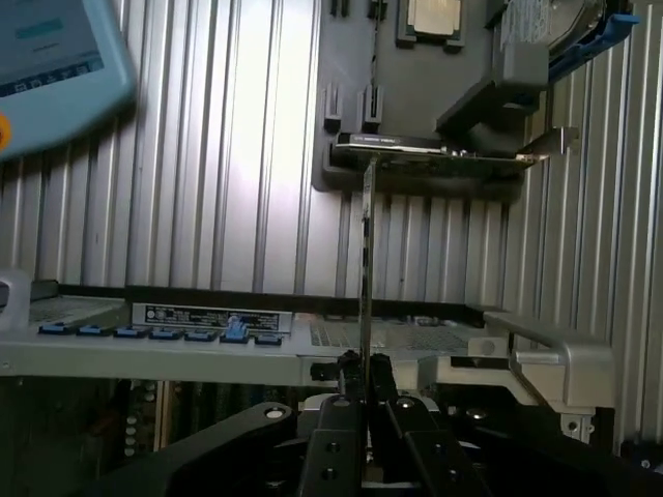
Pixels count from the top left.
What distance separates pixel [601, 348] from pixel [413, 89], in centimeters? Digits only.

27.0

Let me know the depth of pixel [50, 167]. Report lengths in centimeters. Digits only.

36.7

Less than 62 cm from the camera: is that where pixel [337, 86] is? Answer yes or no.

yes

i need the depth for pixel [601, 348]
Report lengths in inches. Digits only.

9.5

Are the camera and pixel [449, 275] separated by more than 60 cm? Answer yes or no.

no

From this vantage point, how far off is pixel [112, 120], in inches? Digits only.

14.6

